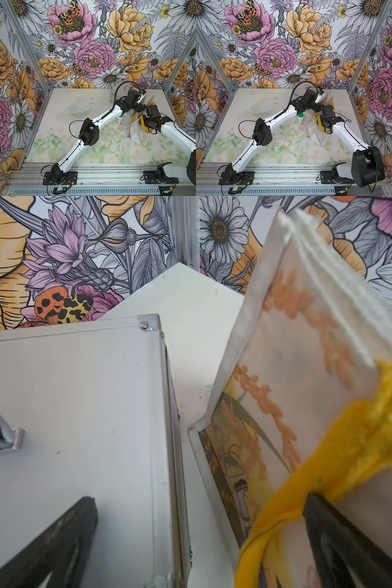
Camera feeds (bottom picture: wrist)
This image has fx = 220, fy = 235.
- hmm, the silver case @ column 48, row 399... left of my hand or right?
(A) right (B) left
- B
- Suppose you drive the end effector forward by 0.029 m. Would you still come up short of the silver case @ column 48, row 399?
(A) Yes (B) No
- A
